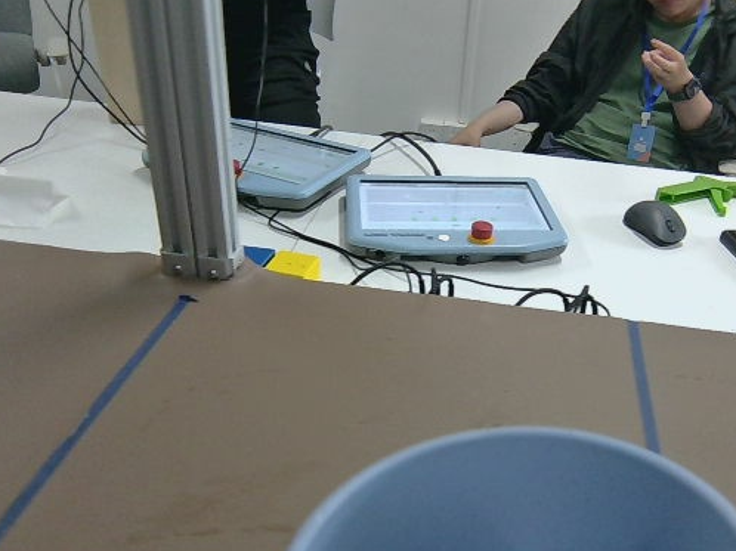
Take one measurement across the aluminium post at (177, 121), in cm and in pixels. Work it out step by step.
Physical span: about 6.5 cm
Edge pixels: (145, 124), (229, 117)
Apparent span = sqrt((229 - 145)^2 + (124 - 117)^2) = 84 px
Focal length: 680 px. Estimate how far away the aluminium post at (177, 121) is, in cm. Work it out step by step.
Distance from the camera = focal length * physical span / apparent span = 680 * 6.5 / 84 = 52.6 cm
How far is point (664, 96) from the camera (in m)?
1.65
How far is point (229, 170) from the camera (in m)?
0.58
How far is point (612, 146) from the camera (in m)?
1.67
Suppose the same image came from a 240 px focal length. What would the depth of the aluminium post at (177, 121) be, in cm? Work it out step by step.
Distance from the camera = focal length * physical span / apparent span = 240 * 6.5 / 84 = 18.6 cm
